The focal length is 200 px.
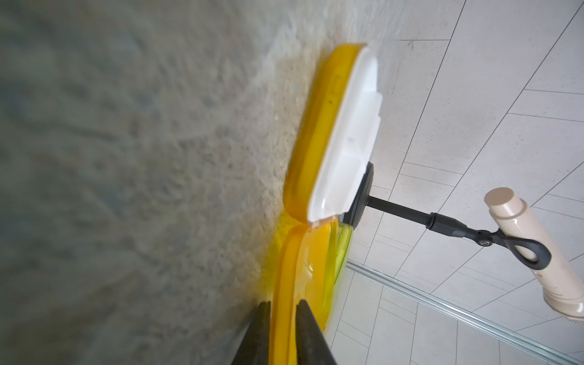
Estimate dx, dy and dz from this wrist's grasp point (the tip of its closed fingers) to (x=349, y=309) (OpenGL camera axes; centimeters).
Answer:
(25.0, -37.0, -68.3)

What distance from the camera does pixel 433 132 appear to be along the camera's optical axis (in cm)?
41.6

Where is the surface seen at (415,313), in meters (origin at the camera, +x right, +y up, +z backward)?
(0.488, -0.420, -0.753)

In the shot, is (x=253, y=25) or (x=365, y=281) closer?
(x=253, y=25)

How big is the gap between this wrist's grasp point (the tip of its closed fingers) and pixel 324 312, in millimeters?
63

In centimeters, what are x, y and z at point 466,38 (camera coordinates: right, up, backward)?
(27.8, 21.9, -31.0)

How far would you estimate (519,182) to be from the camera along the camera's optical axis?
40.0 centimetres

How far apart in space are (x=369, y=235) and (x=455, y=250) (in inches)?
9.19

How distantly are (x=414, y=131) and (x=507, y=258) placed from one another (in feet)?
1.38

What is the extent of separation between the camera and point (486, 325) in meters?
0.71

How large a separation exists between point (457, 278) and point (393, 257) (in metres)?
0.19

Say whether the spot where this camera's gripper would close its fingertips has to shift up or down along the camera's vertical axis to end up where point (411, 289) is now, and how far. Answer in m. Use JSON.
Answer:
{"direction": "down", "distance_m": 0.302}

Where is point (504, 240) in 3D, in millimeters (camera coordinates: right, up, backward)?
(264, -54, -243)

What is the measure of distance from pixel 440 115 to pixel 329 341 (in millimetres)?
730

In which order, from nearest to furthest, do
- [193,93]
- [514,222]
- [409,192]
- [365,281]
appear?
[193,93] < [514,222] < [409,192] < [365,281]

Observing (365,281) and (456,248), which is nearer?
(456,248)

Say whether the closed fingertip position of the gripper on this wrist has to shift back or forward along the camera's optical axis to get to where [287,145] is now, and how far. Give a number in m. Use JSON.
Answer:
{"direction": "back", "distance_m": 0.028}

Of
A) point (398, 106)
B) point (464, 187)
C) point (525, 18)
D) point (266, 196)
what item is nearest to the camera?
point (266, 196)

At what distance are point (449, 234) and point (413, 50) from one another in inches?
11.31

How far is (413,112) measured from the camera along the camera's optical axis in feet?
1.34

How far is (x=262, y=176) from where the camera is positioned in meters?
0.06

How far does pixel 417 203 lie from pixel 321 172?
592 mm

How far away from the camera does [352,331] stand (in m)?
0.74

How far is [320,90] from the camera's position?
0.07m

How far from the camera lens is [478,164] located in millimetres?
414

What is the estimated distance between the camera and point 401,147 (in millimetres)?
468

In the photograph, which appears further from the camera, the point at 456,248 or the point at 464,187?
the point at 456,248
